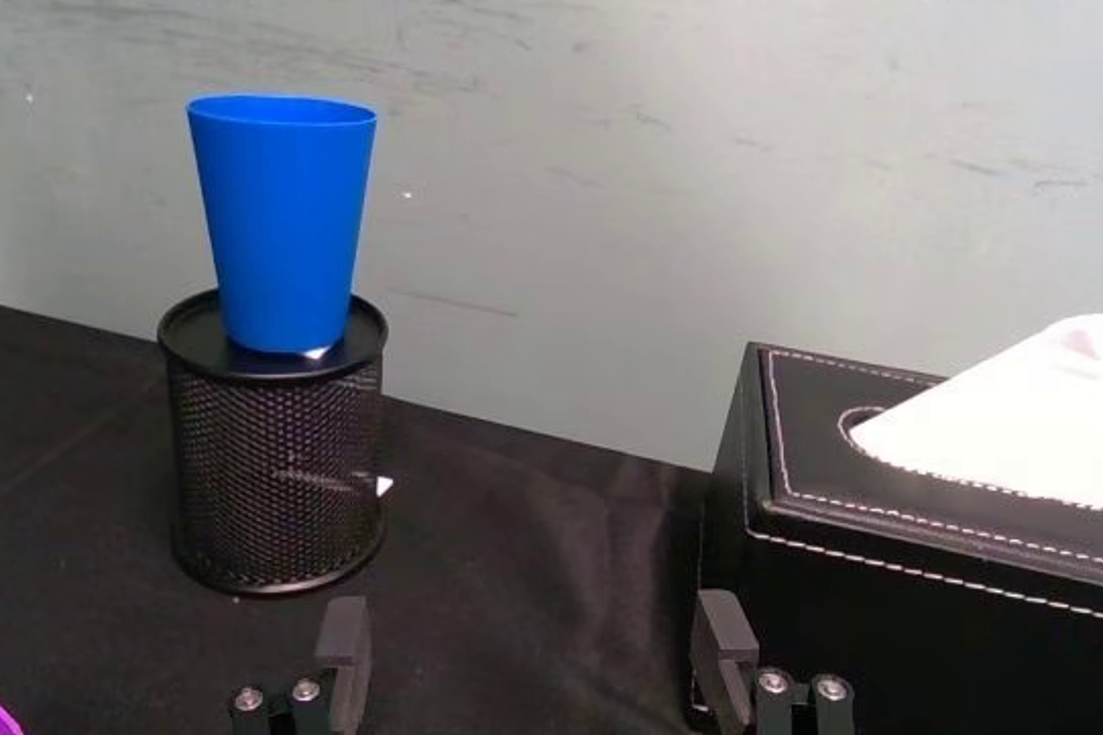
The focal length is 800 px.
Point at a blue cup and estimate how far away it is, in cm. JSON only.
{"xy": [281, 157], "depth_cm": 24.5}
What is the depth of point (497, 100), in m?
0.642
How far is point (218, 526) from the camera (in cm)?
29.5
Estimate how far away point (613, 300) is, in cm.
68.0
